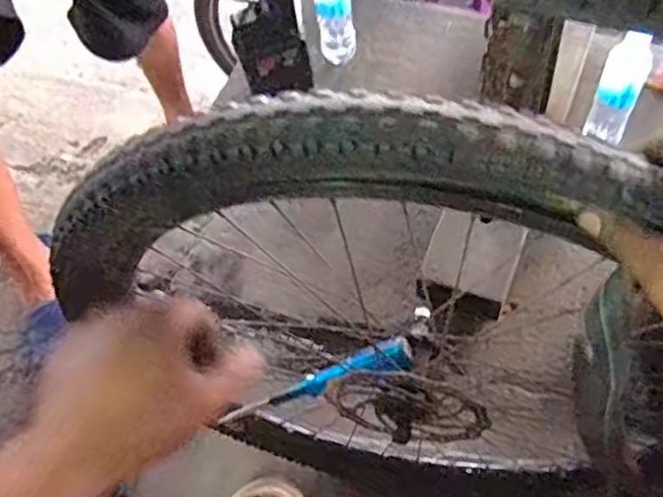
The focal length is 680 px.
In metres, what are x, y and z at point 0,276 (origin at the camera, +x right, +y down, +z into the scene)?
(-0.517, 0.049, 1.116)

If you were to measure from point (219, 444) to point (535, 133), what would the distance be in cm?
72.1

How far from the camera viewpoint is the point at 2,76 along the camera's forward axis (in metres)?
1.820

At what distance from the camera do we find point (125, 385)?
41.0 cm

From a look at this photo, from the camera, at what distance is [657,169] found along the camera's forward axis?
354 mm

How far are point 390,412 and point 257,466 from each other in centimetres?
39.5

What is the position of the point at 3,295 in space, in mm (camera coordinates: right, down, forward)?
(-504, 78, 1098)

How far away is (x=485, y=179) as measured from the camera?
1.179 feet

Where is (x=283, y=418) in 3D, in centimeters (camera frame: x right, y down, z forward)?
(-5.5, 21.0, 82.2)

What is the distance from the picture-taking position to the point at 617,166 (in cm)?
34.8

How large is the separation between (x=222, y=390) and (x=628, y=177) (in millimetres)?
276

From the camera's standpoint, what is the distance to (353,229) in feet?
3.442

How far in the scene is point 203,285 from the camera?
3.491 ft

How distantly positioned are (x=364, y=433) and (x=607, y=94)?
608 millimetres

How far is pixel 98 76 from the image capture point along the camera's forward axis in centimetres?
202.4

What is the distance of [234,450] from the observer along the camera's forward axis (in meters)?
0.937

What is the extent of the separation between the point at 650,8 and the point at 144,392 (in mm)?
580
